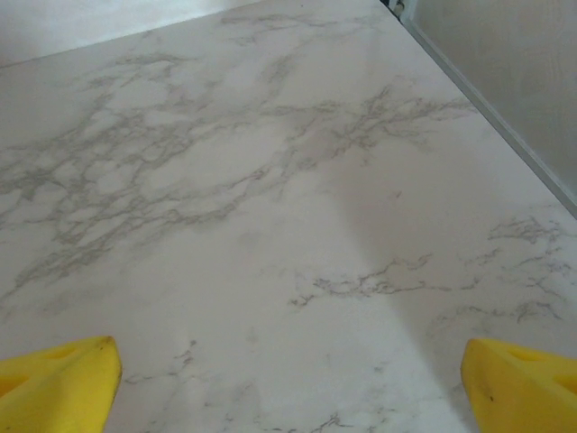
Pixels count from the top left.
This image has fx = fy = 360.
(1) Which is at a greater distance from the camera, the spot at (x=262, y=55) or the spot at (x=432, y=271)?
A) the spot at (x=432, y=271)
B) the spot at (x=262, y=55)
Solution: B)
(2) Is the spot at (x=387, y=178) nearer the camera than the spot at (x=325, y=42), or is it the reverse?
A) the spot at (x=387, y=178)
B) the spot at (x=325, y=42)
Solution: A)
(3) Please give distance of the spot at (x=380, y=282) from the spot at (x=325, y=42).
A) 514 mm
B) 361 mm
C) 179 mm
D) 254 mm
Solution: D)
(4) What is the distance between the spot at (x=387, y=178) and the spot at (x=465, y=375), measured point to point?
A) 191 mm
B) 348 mm
Solution: A)
(5) Work out how far the spot at (x=465, y=375) is from the camera's viewpoint.
A) 93 mm
B) 47 mm
Solution: A)
(6) How far off is the spot at (x=380, y=282) from whoever took this picture?
A) 147 mm
B) 227 mm
C) 95 mm
D) 61 mm
Solution: B)
(7) The spot at (x=432, y=271) is how far from the spot at (x=169, y=304)?
A) 63 mm
B) 171 mm
C) 104 mm
D) 39 mm
Solution: B)
